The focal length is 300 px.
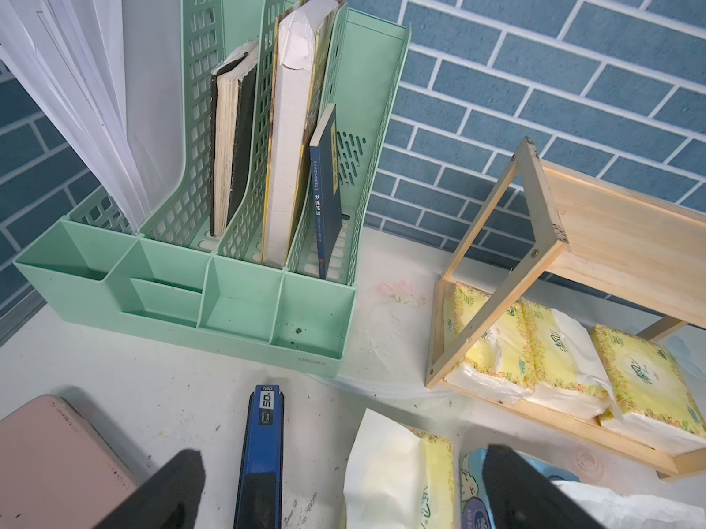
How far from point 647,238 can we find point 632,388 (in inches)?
7.24

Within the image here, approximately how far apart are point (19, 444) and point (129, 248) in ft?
0.589

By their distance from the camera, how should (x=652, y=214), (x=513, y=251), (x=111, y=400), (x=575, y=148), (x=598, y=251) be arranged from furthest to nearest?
(x=513, y=251) → (x=575, y=148) → (x=652, y=214) → (x=111, y=400) → (x=598, y=251)

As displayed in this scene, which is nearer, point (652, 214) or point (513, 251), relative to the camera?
point (652, 214)

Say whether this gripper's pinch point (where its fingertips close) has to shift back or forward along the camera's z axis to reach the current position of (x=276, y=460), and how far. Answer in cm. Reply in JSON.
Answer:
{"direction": "forward", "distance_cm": 15.3}

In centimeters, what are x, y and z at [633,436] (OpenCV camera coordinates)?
(32.9, 18.9, 34.8)

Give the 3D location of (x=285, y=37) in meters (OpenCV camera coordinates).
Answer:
(-0.057, -0.176, 0.257)

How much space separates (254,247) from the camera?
1.502ft

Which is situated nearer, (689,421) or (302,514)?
(302,514)

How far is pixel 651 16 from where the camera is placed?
352 mm

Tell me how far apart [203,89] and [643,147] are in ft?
1.961

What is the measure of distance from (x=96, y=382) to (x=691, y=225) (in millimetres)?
634

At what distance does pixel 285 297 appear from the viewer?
35.3 cm

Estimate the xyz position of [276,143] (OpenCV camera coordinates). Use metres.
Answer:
(-0.079, -0.113, 0.307)

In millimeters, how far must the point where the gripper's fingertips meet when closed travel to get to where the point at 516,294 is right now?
215

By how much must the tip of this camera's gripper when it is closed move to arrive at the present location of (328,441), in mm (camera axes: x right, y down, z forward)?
(-23, 120, 212)

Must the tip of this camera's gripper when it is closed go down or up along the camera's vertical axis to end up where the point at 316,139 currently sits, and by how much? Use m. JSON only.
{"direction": "up", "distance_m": 0.180}

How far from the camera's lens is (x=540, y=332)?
0.375 m

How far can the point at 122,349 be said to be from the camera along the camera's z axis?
0.320m

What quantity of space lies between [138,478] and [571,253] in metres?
0.408

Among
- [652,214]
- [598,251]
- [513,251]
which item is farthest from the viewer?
[513,251]

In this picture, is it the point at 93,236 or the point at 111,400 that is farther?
the point at 93,236

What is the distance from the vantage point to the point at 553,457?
34.6 cm

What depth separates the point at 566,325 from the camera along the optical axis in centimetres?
39.9

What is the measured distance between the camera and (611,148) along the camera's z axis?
1.434ft

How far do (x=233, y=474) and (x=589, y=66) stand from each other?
59.1 cm

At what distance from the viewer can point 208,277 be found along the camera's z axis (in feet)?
1.042
